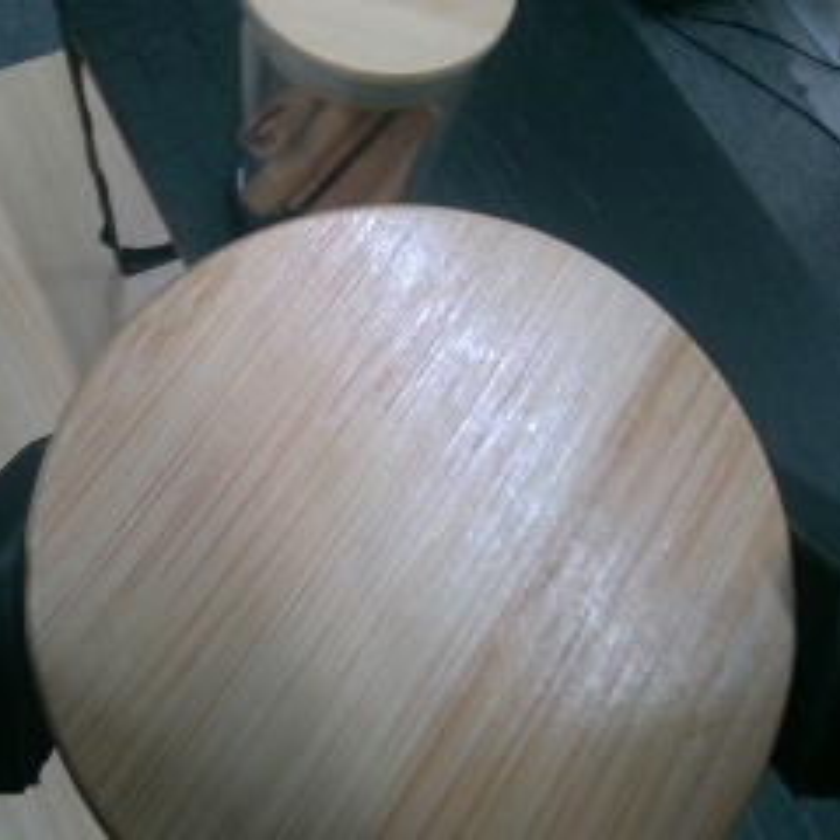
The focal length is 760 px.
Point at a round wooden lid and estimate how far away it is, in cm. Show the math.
Pixel: (407, 596)
Edges: (33, 521), (782, 521)
Size in pixels = 782 - 33 = 749 px
Real size ≈ 7.2 cm
Depth = focal length * real size / size in pixels = 760 * 7.2 / 749 = 7.3 cm
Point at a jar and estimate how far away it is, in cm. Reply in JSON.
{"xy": [358, 64], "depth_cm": 16.8}
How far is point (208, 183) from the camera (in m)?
0.255
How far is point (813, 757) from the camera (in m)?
0.073
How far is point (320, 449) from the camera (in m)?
0.073
